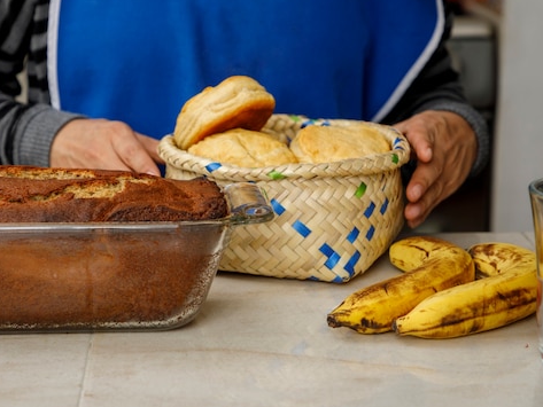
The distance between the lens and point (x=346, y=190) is 111 cm.
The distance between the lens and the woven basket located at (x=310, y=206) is 110 cm.
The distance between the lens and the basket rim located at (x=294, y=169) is 109 cm.
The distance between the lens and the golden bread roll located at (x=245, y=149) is 113 cm.
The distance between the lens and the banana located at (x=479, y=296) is 104 cm.
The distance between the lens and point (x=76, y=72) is 138 cm.
